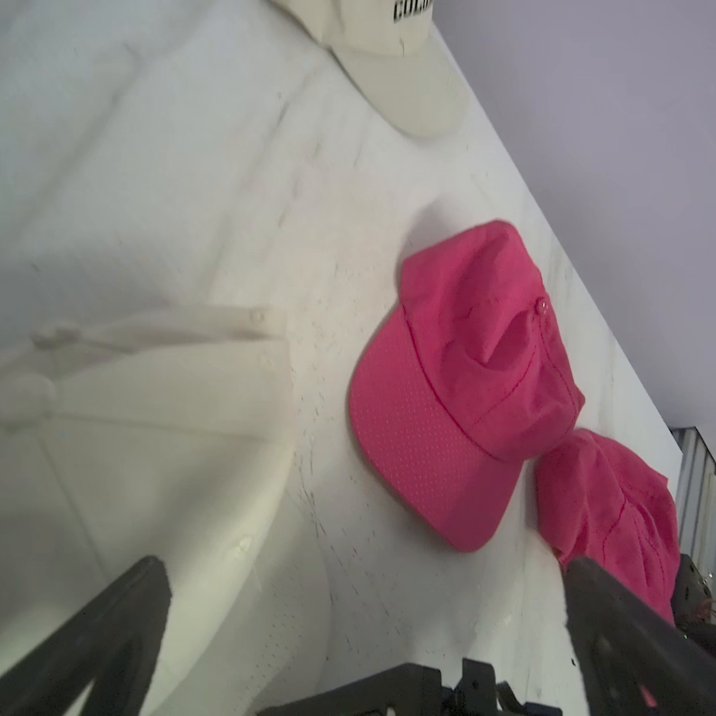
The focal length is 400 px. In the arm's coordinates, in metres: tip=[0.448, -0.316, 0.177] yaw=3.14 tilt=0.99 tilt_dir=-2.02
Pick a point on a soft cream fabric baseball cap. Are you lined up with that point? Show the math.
Soft cream fabric baseball cap: at (377, 36)
Going straight down, the gripper lands at: (213, 551)
Gap right in the picture ≈ 0.083 m
Gap up in the picture ≈ 0.414 m
Picture right, in the arm's axes = (cos(yaw), sin(yaw)) = (cos(3.14), sin(3.14)) = (-1.000, 0.002)
Picture up, in the arm's axes = (-sin(yaw), cos(yaw)) = (-0.002, -1.000)
Move = gap right * picture right + gap up * picture up = 0.083 * (-1.000, 0.002) + 0.414 * (-0.002, -1.000) = (-0.084, -0.414) m
Goal = tip + move = (0.448, -0.316) + (-0.084, -0.414) = (0.364, -0.730) m
Distance to move = sqrt((-0.084)^2 + (-0.414)^2) = 0.422 m
Lined up (within 0.02 m)? 0.422 >= 0.02, so no
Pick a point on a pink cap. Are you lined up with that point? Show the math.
Pink cap: at (465, 398)
Going straight down, the gripper lands at: (213, 551)
Gap right in the picture ≈ 0.161 m
Gap up in the picture ≈ 0.094 m
Picture right, in the arm's axes = (cos(yaw), sin(yaw)) = (cos(3.14), sin(3.14)) = (-1.000, 0.002)
Picture up, in the arm's axes = (-sin(yaw), cos(yaw)) = (-0.002, -1.000)
Move = gap right * picture right + gap up * picture up = 0.161 * (-1.000, 0.002) + 0.094 * (-0.002, -1.000) = (-0.161, -0.094) m
Goal = tip + move = (0.448, -0.316) + (-0.161, -0.094) = (0.287, -0.410) m
Distance to move = sqrt((-0.161)^2 + (-0.094)^2) = 0.186 m
Lined up (within 0.02 m)? 0.186 >= 0.02, so no
